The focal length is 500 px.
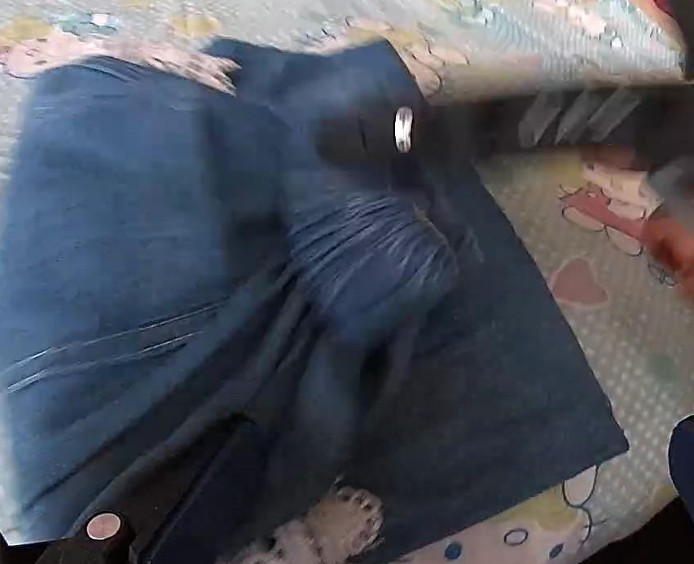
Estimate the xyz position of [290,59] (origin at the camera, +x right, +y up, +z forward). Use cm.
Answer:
(-3.2, 10.8, 23.0)

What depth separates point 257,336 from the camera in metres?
0.116

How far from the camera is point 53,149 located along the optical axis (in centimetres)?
13.2

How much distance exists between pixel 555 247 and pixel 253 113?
0.142m

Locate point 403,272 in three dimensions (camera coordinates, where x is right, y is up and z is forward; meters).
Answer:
(0.013, 0.002, 0.116)

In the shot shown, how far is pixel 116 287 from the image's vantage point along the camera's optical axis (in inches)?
4.45

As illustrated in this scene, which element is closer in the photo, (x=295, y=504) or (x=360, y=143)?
(x=295, y=504)

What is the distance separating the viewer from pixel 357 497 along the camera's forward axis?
0.120 meters

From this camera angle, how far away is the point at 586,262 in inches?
8.26

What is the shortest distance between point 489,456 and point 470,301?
2.16 inches

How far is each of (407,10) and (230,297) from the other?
1.105ft

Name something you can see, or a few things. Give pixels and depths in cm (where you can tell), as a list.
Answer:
- pants (155,257): 11.7 cm
- lace hem (302,542)

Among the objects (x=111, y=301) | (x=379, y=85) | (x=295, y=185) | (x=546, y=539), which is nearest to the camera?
(x=111, y=301)

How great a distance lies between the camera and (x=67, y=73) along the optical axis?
0.153 m

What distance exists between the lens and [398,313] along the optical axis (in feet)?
0.390

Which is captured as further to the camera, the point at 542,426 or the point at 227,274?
the point at 542,426

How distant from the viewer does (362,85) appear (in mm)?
230
